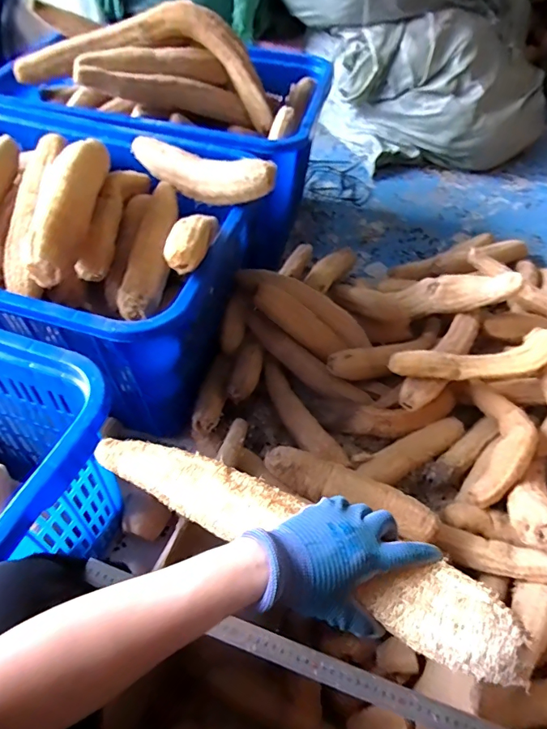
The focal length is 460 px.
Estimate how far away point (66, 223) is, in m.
0.71
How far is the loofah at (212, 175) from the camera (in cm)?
88.1
